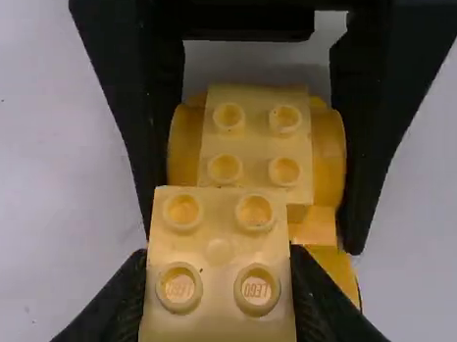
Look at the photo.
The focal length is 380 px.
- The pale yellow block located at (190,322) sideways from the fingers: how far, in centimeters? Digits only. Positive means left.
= 0.6
